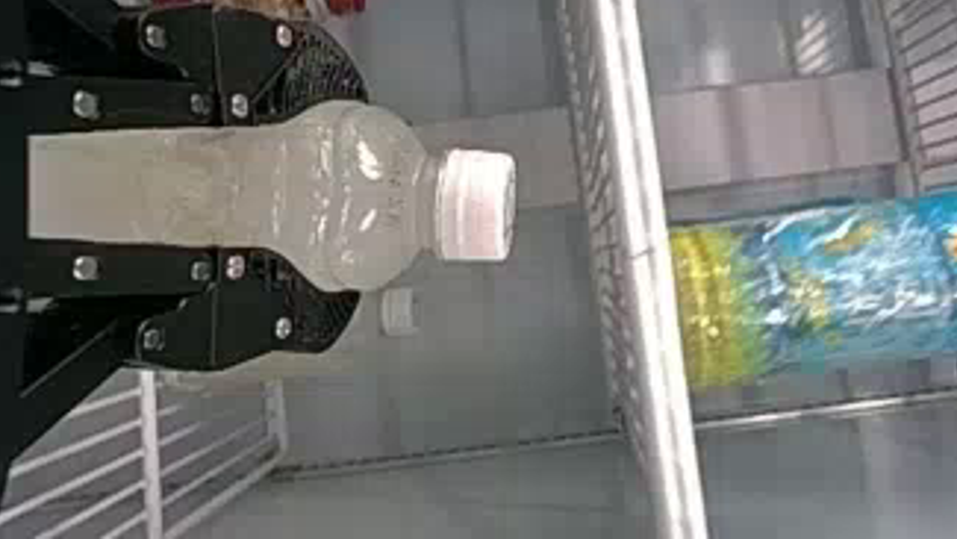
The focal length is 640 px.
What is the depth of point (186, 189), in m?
0.134
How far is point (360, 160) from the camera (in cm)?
15.0
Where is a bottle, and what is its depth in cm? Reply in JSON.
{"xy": [946, 272], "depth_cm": 23.8}
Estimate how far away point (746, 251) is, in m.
0.245
